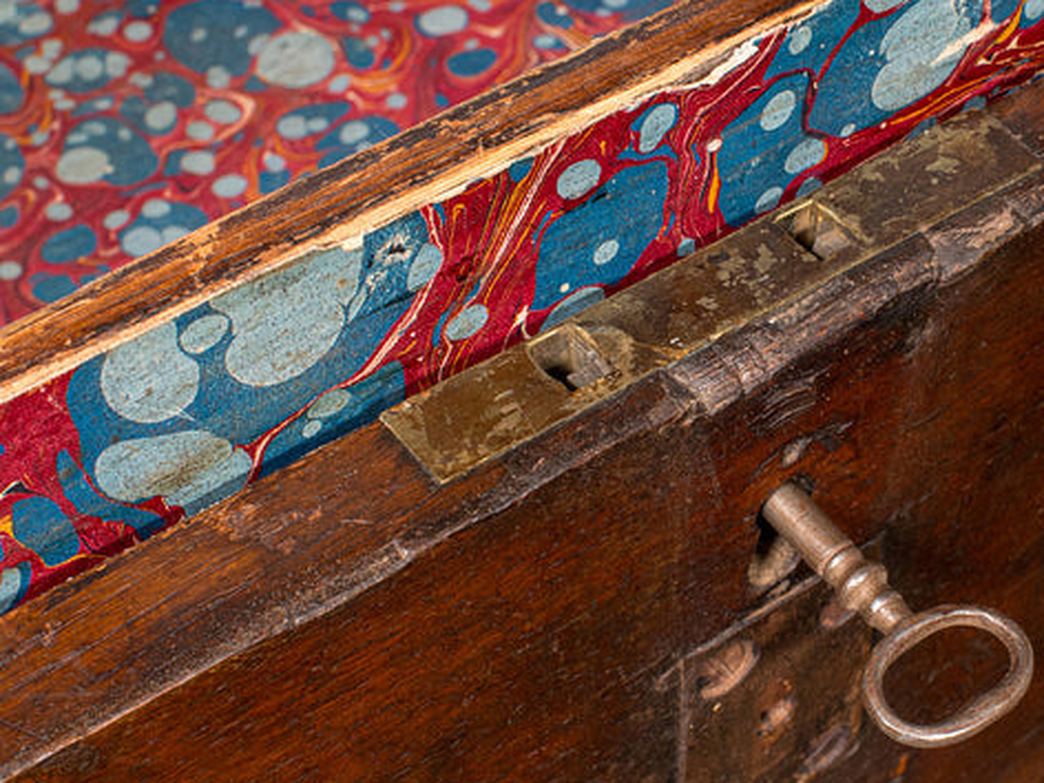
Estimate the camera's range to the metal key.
around 0.296 m
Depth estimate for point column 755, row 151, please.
around 0.294 m
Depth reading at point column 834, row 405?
around 0.303 m
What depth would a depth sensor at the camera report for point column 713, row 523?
around 0.302 m
